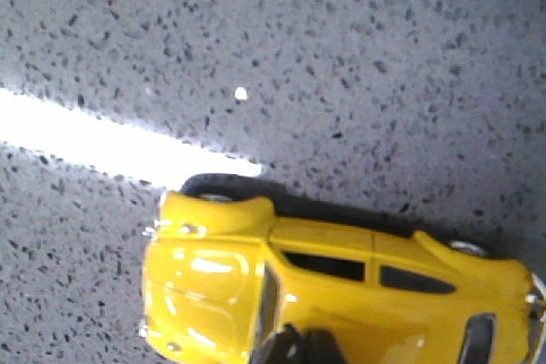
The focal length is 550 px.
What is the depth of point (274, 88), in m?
0.148
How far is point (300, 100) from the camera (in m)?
0.148
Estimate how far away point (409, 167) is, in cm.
15.1
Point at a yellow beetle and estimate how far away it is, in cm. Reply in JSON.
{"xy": [439, 325], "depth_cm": 13.1}
